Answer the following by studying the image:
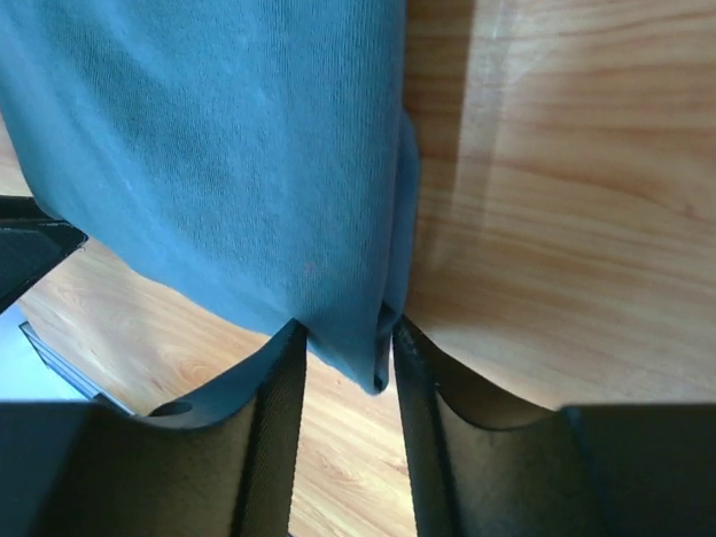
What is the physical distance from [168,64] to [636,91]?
0.113m

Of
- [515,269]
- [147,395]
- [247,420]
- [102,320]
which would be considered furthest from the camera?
[147,395]

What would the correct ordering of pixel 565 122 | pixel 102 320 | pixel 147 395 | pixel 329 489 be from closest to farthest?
1. pixel 565 122
2. pixel 329 489
3. pixel 102 320
4. pixel 147 395

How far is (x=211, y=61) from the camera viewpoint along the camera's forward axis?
112mm

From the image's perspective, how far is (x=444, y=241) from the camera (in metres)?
0.123

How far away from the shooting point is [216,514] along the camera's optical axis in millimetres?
58

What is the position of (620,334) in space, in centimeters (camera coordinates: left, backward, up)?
(-6.3, -10.7, -1.6)

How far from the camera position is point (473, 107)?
0.326 feet

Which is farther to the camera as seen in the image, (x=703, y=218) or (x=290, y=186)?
(x=290, y=186)

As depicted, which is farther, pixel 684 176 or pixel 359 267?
pixel 359 267

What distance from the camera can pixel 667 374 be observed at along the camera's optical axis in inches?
4.13

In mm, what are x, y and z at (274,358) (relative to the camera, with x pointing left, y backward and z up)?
(19, -104, -21)

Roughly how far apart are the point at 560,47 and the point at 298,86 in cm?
5.5

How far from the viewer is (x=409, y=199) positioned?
0.380ft

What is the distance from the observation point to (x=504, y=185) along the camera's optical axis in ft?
0.343

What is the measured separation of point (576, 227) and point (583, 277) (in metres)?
0.013

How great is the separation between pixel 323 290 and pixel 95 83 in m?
0.096

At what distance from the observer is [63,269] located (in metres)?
0.366

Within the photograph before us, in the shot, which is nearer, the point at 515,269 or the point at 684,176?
the point at 684,176

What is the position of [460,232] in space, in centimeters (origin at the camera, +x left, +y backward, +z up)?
(-2.7, -11.8, 1.0)

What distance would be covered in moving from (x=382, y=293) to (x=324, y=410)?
115 millimetres

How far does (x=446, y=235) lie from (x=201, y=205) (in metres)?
0.075

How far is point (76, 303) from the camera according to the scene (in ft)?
1.301
